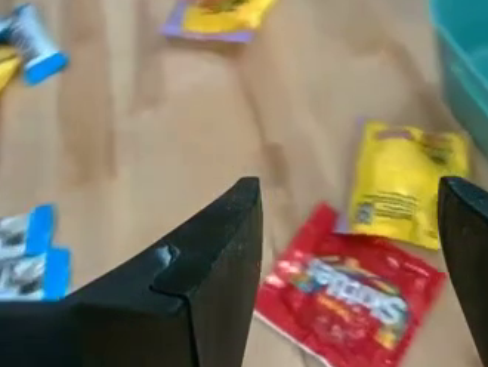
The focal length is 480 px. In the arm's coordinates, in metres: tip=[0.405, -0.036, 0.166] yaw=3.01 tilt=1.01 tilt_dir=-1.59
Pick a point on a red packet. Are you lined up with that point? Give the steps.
Red packet: at (346, 293)
Going straight down, the gripper lands at: (391, 354)
Offset right in the image ≈ -0.021 m
Offset up in the image ≈ 0.029 m
Image right, in the arm's axes = (cos(yaw), sin(yaw)) = (cos(3.01), sin(3.01)) = (-0.991, 0.131)
Image up, in the arm's axes = (-sin(yaw), cos(yaw)) = (-0.131, -0.991)
Move = offset right × image right + offset up × image up = -0.021 × (-0.991, 0.131) + 0.029 × (-0.131, -0.991) = (0.017, -0.031) m
Target = tip + move = (0.405, -0.036) + (0.017, -0.031) = (0.422, -0.067) m
Distance to move = √(0.017² + (-0.031)²) = 0.035 m
Lined up (within 0.02 m)? 0.035 ≥ 0.02, so no
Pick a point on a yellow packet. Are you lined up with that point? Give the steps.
Yellow packet: at (401, 184)
Going straight down, the gripper lands at: (391, 354)
Offset right in the image ≈ 0.014 m
Offset up in the image ≈ 0.085 m
Image right, in the arm's axes = (cos(yaw), sin(yaw)) = (cos(3.01), sin(3.01)) = (-0.991, 0.131)
Image up, in the arm's axes = (-sin(yaw), cos(yaw)) = (-0.131, -0.991)
Move = offset right × image right + offset up × image up = 0.014 × (-0.991, 0.131) + 0.085 × (-0.131, -0.991) = (-0.025, -0.082) m
Target = tip + move = (0.405, -0.036) + (-0.025, -0.082) = (0.380, -0.118) m
Distance to move = √((-0.025)² + (-0.082)²) = 0.086 m
Lined up (within 0.02 m)? 0.086 ≥ 0.02, so no
